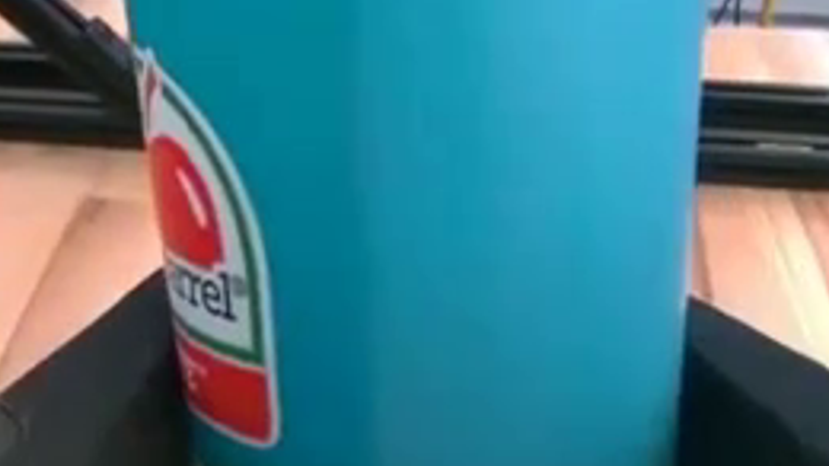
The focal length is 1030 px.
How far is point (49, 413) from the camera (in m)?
0.07
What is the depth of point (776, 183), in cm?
50.7
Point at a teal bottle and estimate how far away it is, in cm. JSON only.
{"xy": [406, 173], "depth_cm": 6.9}
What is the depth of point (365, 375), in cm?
7.4
